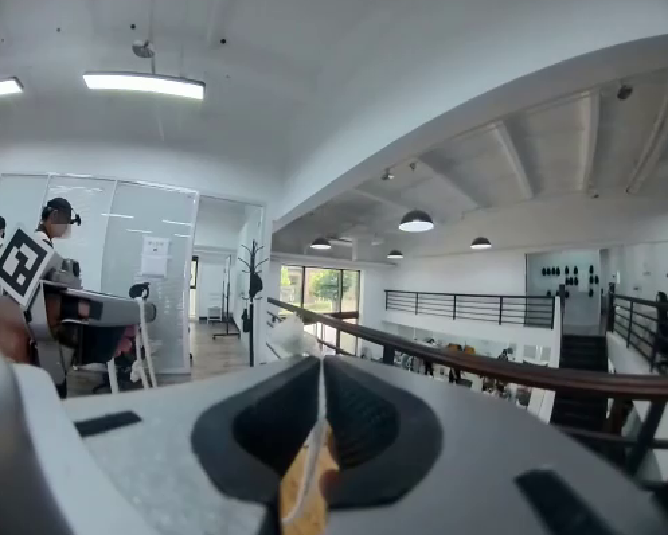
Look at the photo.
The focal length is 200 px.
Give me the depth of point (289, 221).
113.6 in

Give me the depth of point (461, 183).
165.3 in

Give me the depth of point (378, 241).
247.7 in

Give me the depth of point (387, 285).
347.5 in

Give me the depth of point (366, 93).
52.7 in

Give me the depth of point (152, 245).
76.5 in

